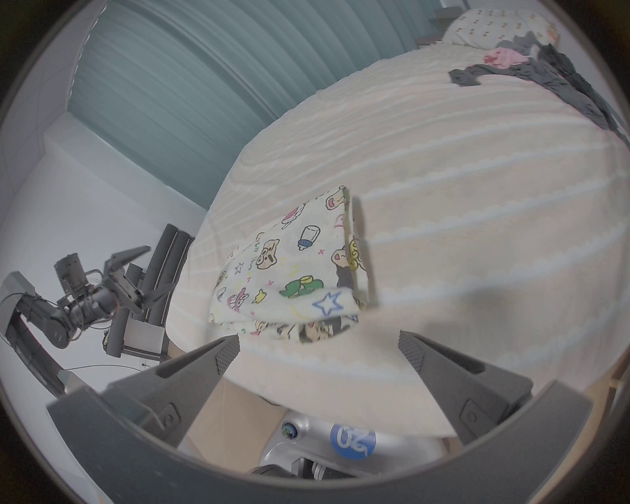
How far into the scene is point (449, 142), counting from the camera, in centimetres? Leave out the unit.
19.6
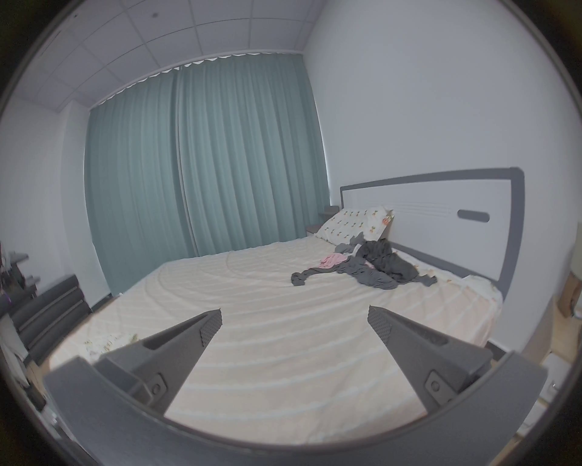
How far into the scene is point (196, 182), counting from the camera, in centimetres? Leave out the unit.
152.2
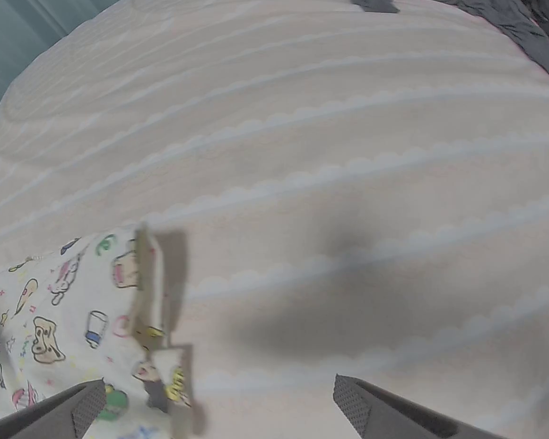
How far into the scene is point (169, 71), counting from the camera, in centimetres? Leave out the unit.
33.3
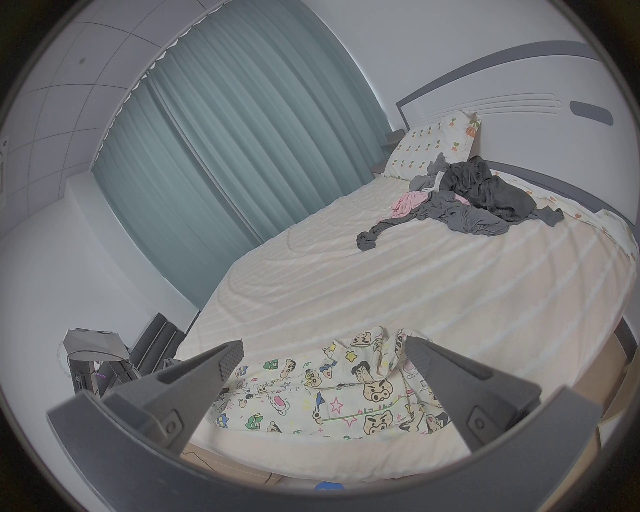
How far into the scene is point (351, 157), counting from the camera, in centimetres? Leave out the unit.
147.1
